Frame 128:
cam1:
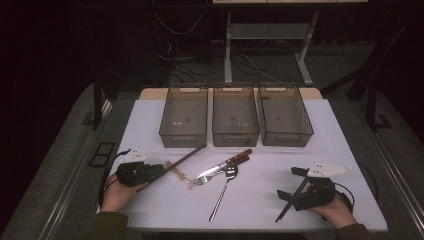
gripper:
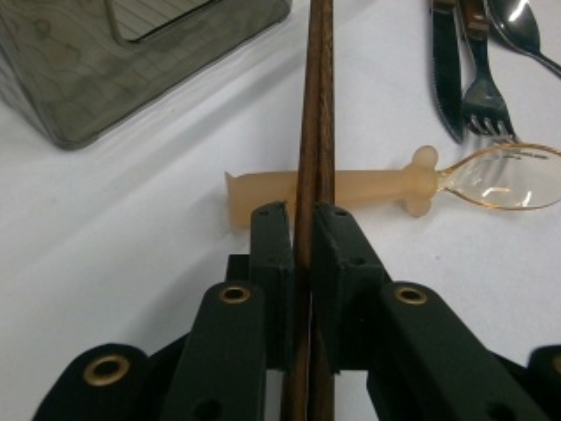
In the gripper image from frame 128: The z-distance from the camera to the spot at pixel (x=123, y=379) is 53 mm.
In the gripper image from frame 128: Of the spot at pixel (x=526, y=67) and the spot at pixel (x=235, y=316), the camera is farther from the spot at pixel (x=526, y=67).
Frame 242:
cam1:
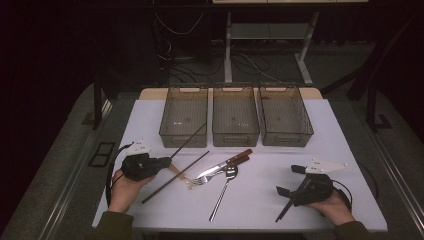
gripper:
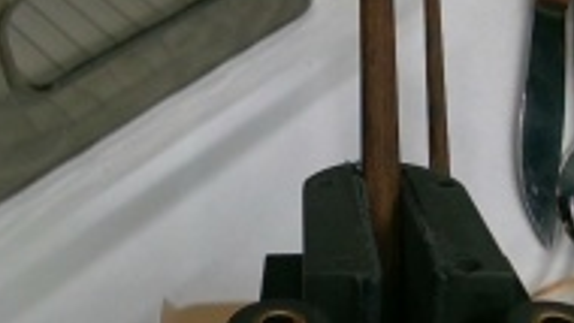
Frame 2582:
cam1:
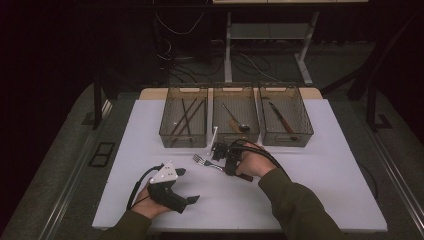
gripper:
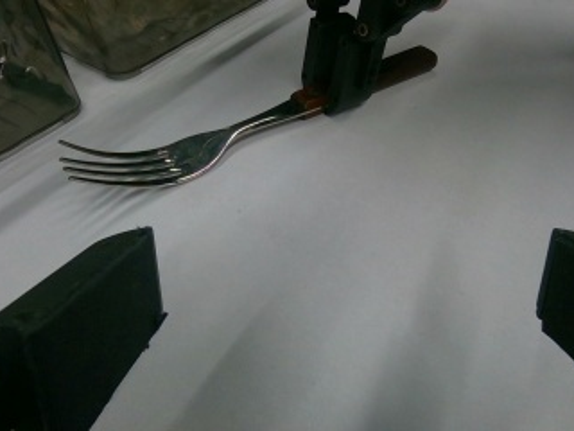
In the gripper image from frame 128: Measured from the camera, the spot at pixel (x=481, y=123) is 185 mm away.
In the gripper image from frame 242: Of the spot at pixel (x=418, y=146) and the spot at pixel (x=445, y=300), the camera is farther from the spot at pixel (x=418, y=146).
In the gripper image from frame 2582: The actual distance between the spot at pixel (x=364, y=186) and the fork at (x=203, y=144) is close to 75 mm.
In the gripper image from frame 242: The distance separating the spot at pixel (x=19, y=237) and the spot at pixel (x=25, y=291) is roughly 17 mm.
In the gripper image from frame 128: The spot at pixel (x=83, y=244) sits 132 mm from the camera.
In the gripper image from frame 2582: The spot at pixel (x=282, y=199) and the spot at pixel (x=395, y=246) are 49 mm apart.
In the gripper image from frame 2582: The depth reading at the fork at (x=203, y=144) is 179 mm.
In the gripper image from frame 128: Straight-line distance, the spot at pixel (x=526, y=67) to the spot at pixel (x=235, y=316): 235 mm.
